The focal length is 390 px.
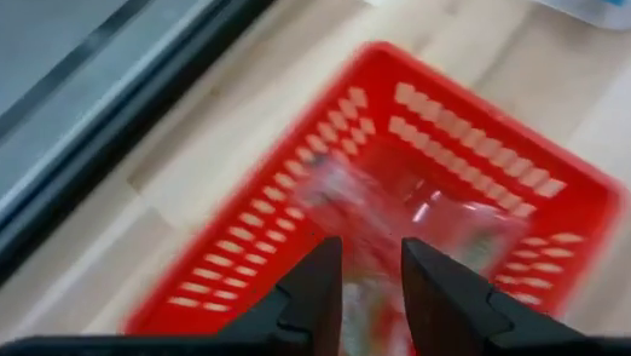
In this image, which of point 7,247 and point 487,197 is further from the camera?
point 7,247

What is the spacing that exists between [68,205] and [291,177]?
0.137 metres

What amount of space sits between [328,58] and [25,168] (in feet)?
0.609

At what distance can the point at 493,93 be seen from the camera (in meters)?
0.204

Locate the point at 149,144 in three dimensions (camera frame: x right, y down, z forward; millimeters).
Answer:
(-95, -19, 230)

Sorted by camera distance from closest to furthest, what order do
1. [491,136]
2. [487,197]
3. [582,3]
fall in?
[491,136]
[487,197]
[582,3]

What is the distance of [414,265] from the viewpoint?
0.090m

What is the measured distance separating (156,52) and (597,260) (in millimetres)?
253

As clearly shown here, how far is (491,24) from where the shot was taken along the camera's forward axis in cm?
21.6

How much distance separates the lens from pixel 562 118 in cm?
19.4

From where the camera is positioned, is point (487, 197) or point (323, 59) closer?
point (487, 197)

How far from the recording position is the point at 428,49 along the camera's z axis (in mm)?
218

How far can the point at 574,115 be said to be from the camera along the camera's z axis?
193 millimetres

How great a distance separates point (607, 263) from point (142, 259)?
22.8 centimetres

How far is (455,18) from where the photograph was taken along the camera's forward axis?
22.1 centimetres

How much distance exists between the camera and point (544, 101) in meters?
0.198

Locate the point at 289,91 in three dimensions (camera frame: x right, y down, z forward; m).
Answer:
(-0.014, -0.049, 0.225)
